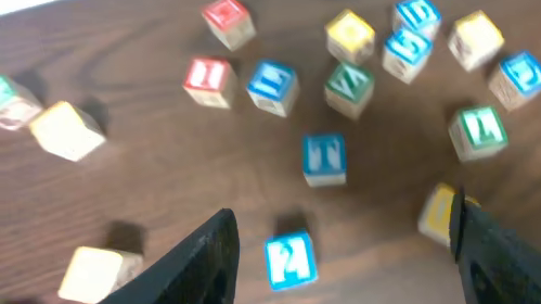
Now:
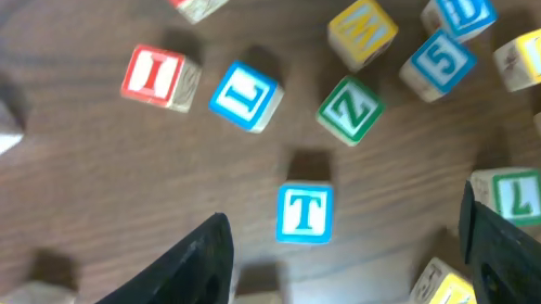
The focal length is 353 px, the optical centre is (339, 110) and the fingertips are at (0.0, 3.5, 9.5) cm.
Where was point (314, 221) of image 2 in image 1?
[332, 160]
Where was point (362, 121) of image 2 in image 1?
[359, 89]
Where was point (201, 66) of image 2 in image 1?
[238, 76]
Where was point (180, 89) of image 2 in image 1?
[226, 85]
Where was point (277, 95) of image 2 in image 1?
[295, 84]
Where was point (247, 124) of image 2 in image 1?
[277, 100]
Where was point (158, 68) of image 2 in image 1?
[211, 71]
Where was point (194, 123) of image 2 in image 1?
[234, 116]
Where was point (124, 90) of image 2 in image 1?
[186, 86]
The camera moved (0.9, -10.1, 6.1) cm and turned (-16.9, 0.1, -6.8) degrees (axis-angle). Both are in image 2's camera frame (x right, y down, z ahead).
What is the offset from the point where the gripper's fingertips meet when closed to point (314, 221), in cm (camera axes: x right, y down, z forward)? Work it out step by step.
Match in image 1: (332, 160)
Lens distortion: small
With the camera's turn undone = (332, 160) rotated by (16.9, -0.1, 6.8) degrees = (332, 54)
Shift in y = 54 − 221 = -167 px
Pixels from centre = 54 − 110 = -56 px
Depth = (focal length × move down − pixels from centre × move ahead) ÷ shift = (353 × (-10.1) − (-56) × 6.1) ÷ (-167) = (-3565.3 − (-341.6)) ÷ (-167) = -3223.7 ÷ (-167) = 19.3 cm
Right of the camera = (x − centre x) × depth ÷ focal length = (314 − 339) × 19.3 ÷ 353 = -1.4 cm
Down from the camera = (y − centre y) × depth ÷ focal length = (221 − 110) × 19.3 ÷ 353 = 6.1 cm
Offset = (right, down, depth) − fingertips = (-1.4, 6.1, 19.3) − (0.0, 3.5, 9.5) = (-1.4, 2.6, 9.8) cm
Between the fingers? no
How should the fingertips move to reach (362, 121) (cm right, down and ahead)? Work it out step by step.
Match in image 1: (359, 89)
Lens distortion: small
With the camera's turn undone = (359, 89) rotated by (16.9, -0.1, 6.8) degrees = (369, -18)
Shift in y = -18 − 121 = -139 px
Pixels from centre = -18 − 110 = -128 px
Depth = (focal length × move down − pixels from centre × move ahead) ÷ shift = (353 × (-10.1) − (-128) × 6.1) ÷ (-139) = (-3565.3 − (-780.8)) ÷ (-139) = -2784.5 ÷ (-139) = 20.0 cm
Right of the camera = (x − centre x) × depth ÷ focal length = (362 − 339) × 20.0 ÷ 353 = 1.3 cm
Down from the camera = (y − centre y) × depth ÷ focal length = (121 − 110) × 20.0 ÷ 353 = 0.6 cm
Offset = (right, down, depth) − fingertips = (1.3, 0.6, 20.0) − (0.0, 3.5, 9.5) = (1.3, -2.9, 10.5) cm
Between the fingers? no
